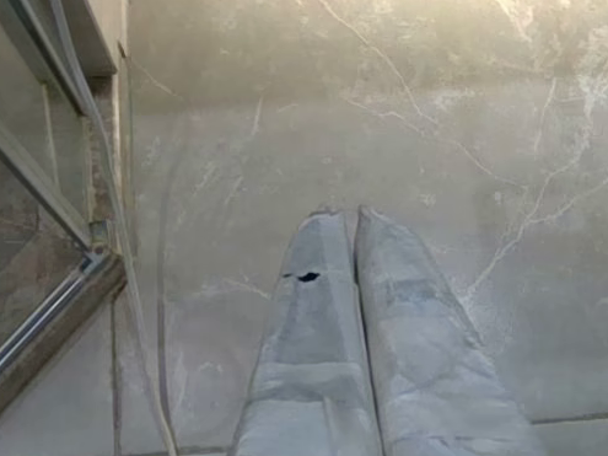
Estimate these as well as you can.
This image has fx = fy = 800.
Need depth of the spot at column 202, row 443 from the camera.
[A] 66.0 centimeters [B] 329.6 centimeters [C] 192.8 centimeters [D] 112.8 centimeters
A
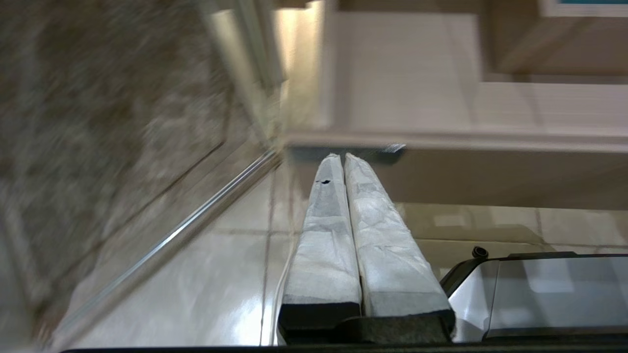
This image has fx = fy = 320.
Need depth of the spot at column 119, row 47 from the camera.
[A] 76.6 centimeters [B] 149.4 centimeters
A
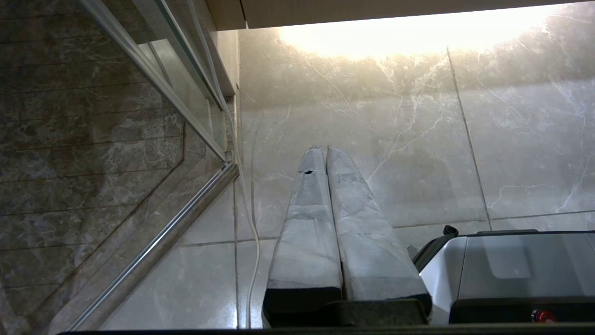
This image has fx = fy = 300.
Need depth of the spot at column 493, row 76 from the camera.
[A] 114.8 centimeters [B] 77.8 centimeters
B
